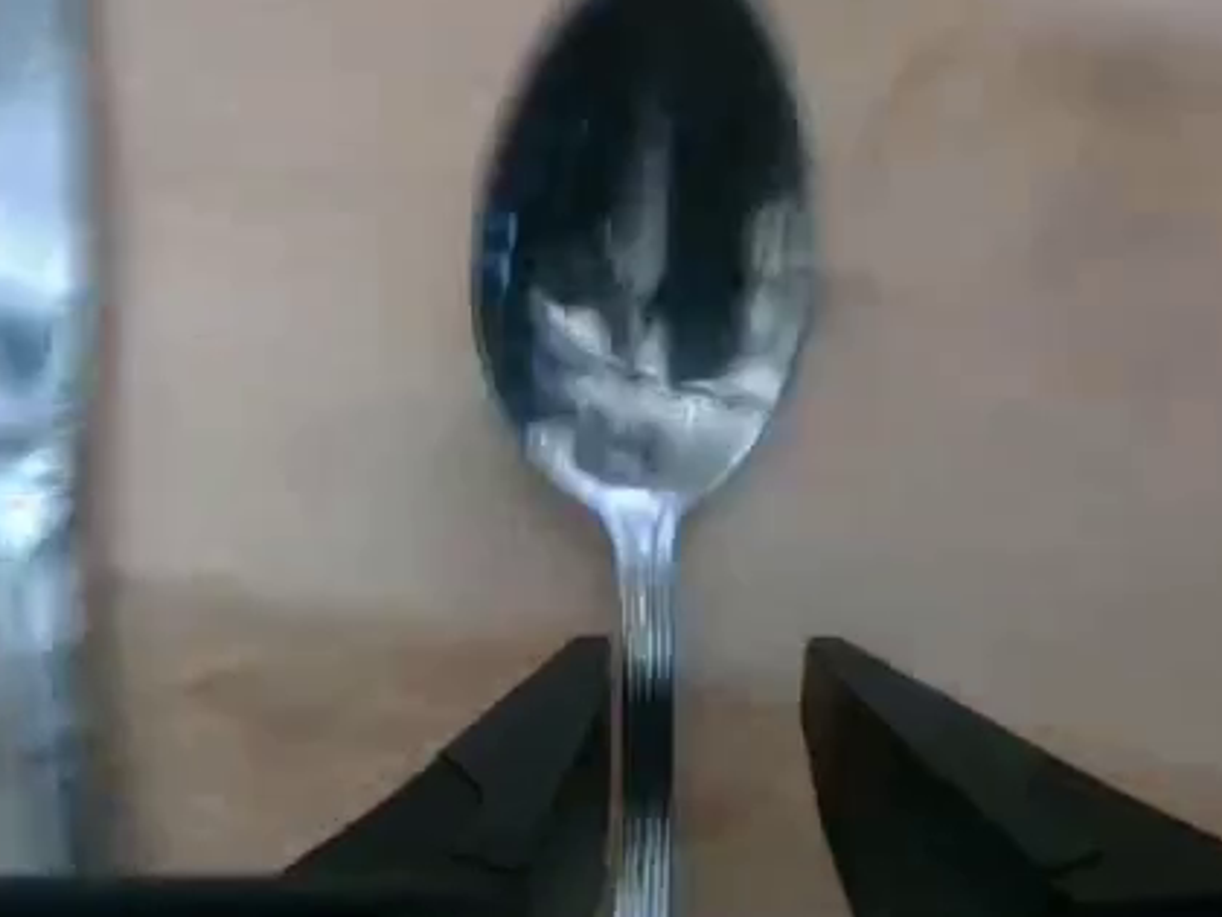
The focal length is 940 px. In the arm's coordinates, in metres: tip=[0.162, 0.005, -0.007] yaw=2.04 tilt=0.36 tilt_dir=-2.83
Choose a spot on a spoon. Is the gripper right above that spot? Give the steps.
Spoon: pixel (647, 283)
Where the gripper would land: (702, 664)
Gap right in the image ≈ -0.008 m
Gap up in the image ≈ 0.044 m
Image right, in the arm's axes = (cos(yaw), sin(yaw)) = (cos(2.04), sin(2.04)) = (-0.452, 0.892)
Image up, in the arm's axes = (-sin(yaw), cos(yaw)) = (-0.892, -0.452)
Move = gap right × image right + gap up × image up = -0.008 × (-0.452, 0.892) + 0.044 × (-0.892, -0.452) = (-0.036, -0.027) m
Target = tip + move = (0.162, 0.005) + (-0.036, -0.027) = (0.126, -0.022) m
Length of the move = √((-0.036)² + (-0.027)²) = 0.045 m
Lined up (within 0.02 m)? 0.045 ≥ 0.02, so no
